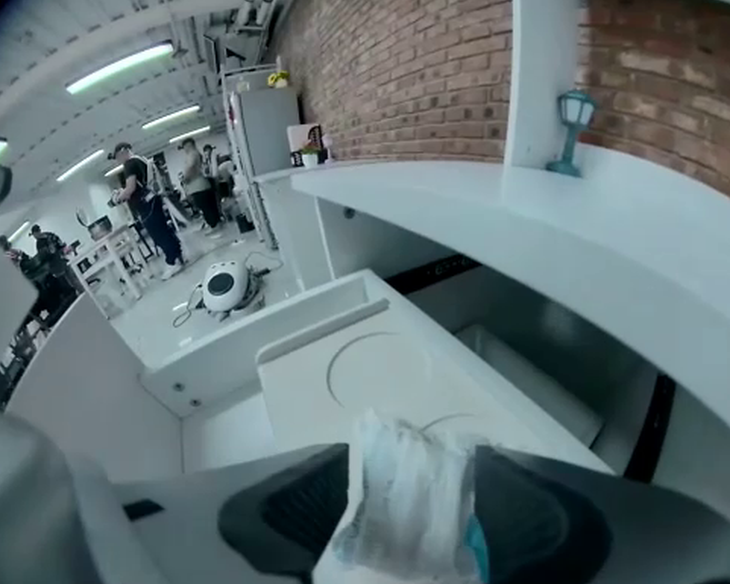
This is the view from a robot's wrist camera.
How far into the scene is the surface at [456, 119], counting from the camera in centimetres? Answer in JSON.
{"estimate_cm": 70.3}
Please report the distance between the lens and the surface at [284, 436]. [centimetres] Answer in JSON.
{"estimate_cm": 13.8}
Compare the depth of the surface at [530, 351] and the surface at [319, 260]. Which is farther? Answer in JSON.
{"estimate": "surface at [319, 260]"}
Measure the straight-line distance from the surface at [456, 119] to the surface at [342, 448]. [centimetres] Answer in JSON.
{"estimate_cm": 98.1}
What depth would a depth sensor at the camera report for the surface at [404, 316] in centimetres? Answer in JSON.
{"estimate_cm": 21.2}
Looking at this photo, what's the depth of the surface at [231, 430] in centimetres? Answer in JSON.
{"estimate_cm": 21.6}
